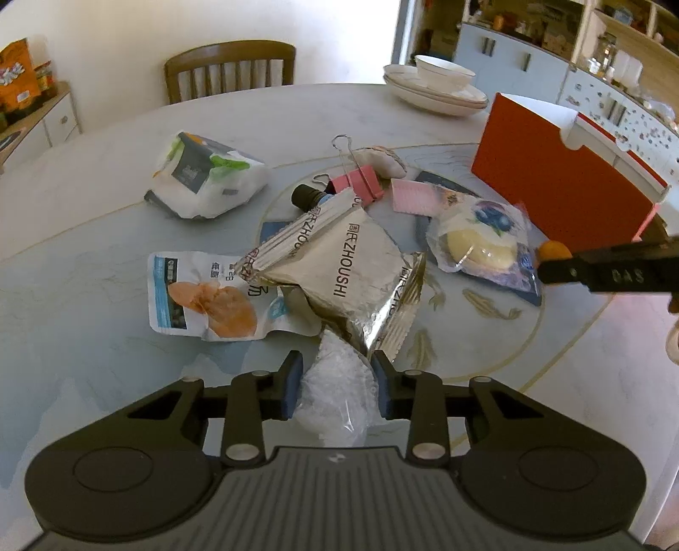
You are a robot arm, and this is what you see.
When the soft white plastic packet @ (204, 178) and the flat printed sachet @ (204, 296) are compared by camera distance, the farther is the soft white plastic packet.
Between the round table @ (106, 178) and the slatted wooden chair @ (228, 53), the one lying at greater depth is the slatted wooden chair.
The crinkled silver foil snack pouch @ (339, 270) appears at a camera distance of 17.0 cm.
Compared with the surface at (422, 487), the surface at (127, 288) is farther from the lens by 14.9 cm.
